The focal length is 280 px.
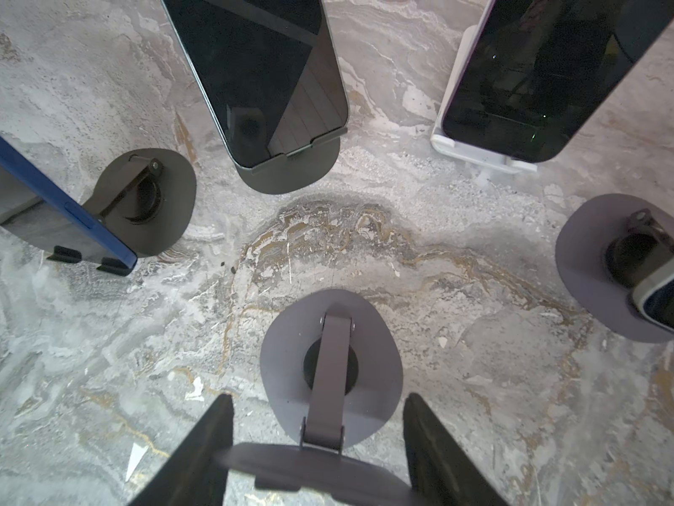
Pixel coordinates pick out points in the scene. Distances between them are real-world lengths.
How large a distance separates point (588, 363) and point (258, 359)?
7.69 inches

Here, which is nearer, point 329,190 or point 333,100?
point 333,100

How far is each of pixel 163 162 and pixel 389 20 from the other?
216mm

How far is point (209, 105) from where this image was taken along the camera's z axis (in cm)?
13.6

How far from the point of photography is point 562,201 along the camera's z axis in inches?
7.88

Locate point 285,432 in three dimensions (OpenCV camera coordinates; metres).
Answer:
(-0.031, 0.099, 0.166)

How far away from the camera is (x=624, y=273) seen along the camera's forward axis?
185 millimetres

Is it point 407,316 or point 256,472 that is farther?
point 407,316

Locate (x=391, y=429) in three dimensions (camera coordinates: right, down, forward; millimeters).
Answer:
(30, 95, 167)

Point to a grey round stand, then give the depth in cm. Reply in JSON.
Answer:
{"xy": [373, 351], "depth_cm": 17.7}

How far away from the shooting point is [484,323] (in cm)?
18.1

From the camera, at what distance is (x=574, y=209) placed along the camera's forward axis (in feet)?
0.652

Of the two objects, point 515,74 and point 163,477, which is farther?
point 515,74

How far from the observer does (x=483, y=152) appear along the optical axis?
0.641 feet

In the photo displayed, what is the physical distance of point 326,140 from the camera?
0.158 meters

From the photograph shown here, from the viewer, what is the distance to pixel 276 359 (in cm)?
17.6

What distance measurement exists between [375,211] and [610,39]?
0.133 m

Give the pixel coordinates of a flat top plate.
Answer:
(304,473)

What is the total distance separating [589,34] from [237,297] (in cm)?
22.6
